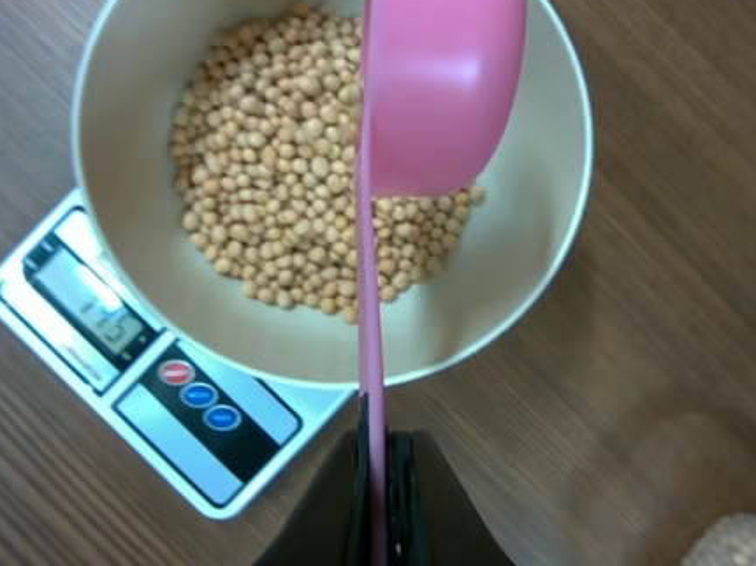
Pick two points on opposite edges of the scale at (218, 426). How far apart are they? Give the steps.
Actual size ≈ 15.2 cm
Opposite edges: (37, 227), (287, 462)
Size in pixels = √((287 − 37)² + (462 − 227)²) = 343 px
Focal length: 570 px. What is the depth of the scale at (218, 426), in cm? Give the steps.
Depth = focal length × actual size / size in pixels = 570 × 15.2 / 343 = 25.3 cm
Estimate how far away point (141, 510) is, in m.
0.260
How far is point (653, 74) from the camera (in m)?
0.309
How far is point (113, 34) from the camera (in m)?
0.184
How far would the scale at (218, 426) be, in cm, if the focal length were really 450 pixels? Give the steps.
Depth = focal length × actual size / size in pixels = 450 × 15.2 / 343 = 19.9 cm
